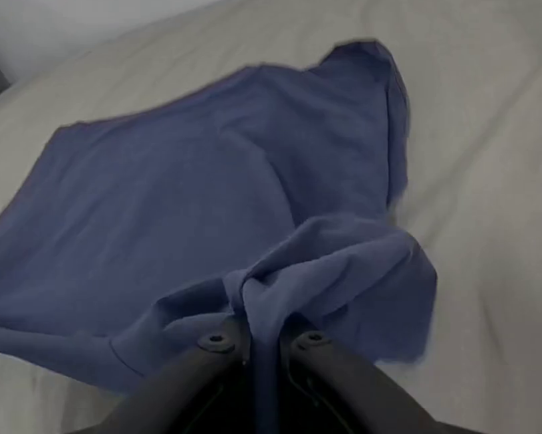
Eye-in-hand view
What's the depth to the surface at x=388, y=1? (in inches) That's 21.5 inches.
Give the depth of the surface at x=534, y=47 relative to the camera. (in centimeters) Around 33.4 centimeters.
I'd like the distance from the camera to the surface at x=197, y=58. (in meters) Its depth is about 0.657 meters.
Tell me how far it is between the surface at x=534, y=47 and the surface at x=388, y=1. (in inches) Roughly 11.6 inches in a straight line.
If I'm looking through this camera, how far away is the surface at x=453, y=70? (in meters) I'd say 0.371 meters.
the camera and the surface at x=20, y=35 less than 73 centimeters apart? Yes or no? no
